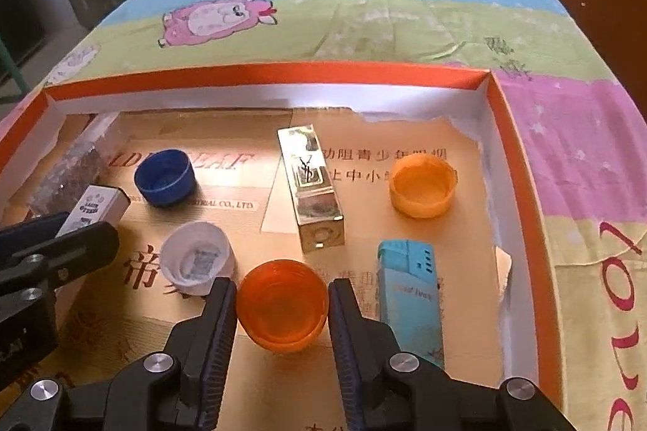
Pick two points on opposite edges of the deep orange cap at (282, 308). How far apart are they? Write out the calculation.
True span ~ 3.1 cm
Edge pixels: (282, 258), (282, 353)
Apparent span = 353 - 258 = 95 px
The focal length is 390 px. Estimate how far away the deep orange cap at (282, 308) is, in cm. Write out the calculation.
Depth = focal length * true span / apparent span = 390 * 3.1 / 95 = 12.7 cm
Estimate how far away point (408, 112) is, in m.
0.202
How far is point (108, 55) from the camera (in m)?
0.330
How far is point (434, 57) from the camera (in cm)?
24.9
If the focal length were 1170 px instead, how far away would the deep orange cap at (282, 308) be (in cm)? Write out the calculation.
Depth = focal length * true span / apparent span = 1170 * 3.1 / 95 = 38.2 cm
